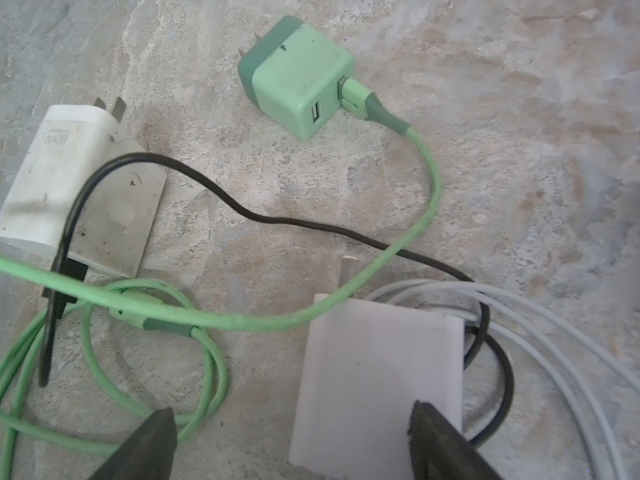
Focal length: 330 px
TCP lateral offset to the white adapter @ <378, 371>: 2.9 cm to the right
forward reach from the gripper tips to the white adapter @ <378, 371>: 1.3 cm
wrist image vertical delta from the tool axis to the white adapter @ <378, 371>: 0.6 cm up
